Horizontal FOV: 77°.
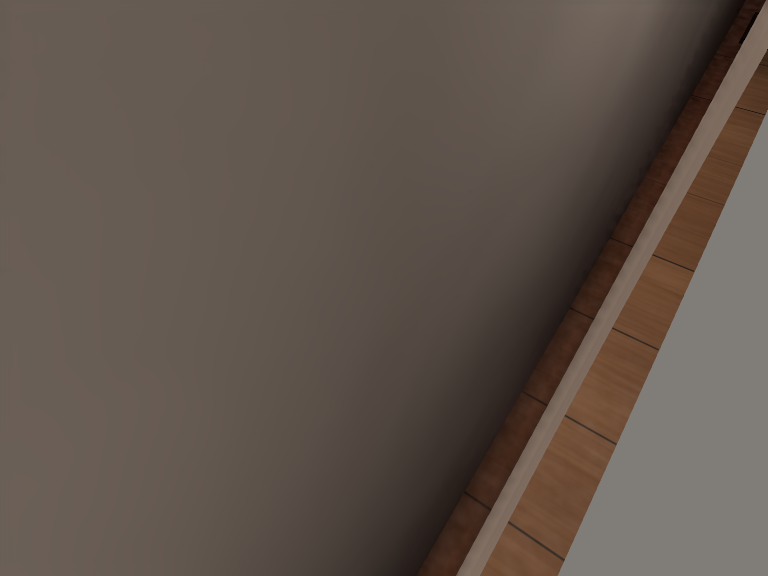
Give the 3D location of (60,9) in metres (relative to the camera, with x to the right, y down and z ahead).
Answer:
(-0.056, -0.049, 0.084)

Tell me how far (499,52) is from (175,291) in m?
0.203

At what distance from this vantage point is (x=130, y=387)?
0.451 feet

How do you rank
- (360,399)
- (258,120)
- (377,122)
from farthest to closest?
(360,399)
(377,122)
(258,120)

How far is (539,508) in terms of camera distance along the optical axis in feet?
5.101

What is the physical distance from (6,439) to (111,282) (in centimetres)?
4.3

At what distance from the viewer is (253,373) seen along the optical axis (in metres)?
0.188

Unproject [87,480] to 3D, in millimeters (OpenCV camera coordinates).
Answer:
(-86, 56, 140)

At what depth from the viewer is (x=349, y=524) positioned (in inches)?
17.24

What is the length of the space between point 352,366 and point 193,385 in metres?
0.120

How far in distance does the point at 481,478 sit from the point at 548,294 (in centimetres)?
88.9

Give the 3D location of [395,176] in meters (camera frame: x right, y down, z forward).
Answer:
(0.005, -0.049, 0.213)

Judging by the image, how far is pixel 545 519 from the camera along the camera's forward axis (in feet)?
5.040

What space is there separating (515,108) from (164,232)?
0.250 meters

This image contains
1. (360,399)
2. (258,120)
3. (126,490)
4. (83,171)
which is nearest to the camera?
(83,171)

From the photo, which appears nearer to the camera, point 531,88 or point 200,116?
point 200,116

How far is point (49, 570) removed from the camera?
14.3 centimetres

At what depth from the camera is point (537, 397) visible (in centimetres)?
175.3

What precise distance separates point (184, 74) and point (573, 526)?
174.5cm

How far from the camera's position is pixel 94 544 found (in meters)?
0.155

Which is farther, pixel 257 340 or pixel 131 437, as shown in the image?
pixel 257 340

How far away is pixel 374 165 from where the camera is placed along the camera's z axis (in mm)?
194

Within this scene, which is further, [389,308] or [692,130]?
[692,130]
